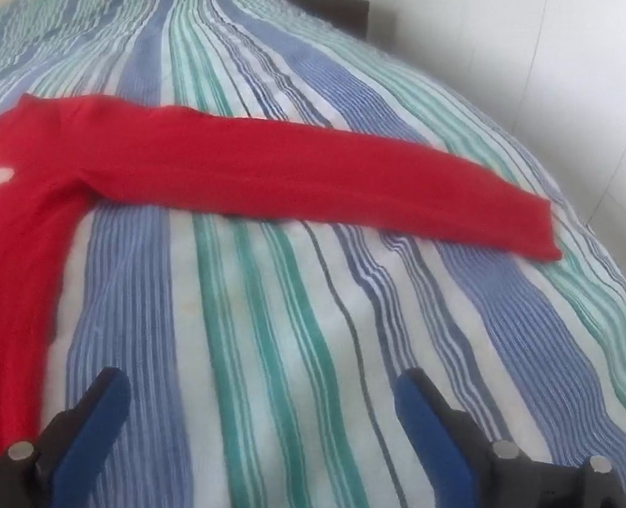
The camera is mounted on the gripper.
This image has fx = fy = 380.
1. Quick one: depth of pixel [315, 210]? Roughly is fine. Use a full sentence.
From where the picture was taken, pixel [315, 210] is about 22cm away.
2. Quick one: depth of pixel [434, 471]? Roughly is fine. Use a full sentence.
From where the picture was taken, pixel [434, 471] is about 8cm away.
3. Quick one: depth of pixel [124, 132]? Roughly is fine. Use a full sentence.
From where the picture was taken, pixel [124, 132] is about 27cm away.
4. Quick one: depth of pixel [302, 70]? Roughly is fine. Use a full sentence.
From where the picture was taken, pixel [302, 70] is about 38cm away.
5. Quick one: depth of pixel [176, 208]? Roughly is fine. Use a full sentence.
From where the picture was taken, pixel [176, 208] is about 22cm away.
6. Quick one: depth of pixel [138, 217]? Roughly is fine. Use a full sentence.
From where the picture was taken, pixel [138, 217] is about 21cm away.
